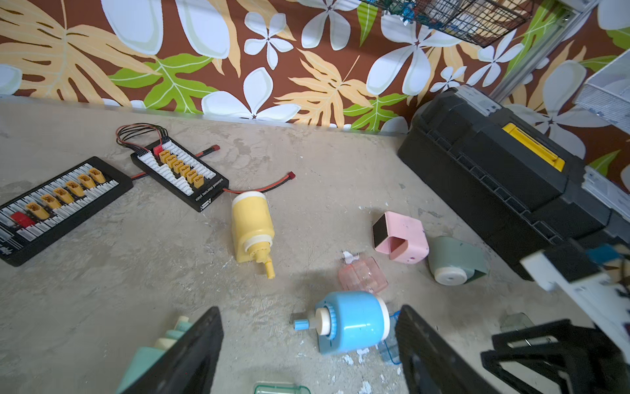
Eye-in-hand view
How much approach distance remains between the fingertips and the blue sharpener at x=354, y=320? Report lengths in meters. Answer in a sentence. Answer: In the gripper's forward direction, the gap from the tips to the blue sharpener at x=354, y=320 measures 0.093 m.
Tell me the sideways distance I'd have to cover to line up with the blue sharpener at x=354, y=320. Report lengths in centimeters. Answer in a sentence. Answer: Laterally, the blue sharpener at x=354, y=320 lies away from the gripper tips by 4.6 cm to the right.
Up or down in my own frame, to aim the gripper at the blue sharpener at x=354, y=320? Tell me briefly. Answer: You'd move down.
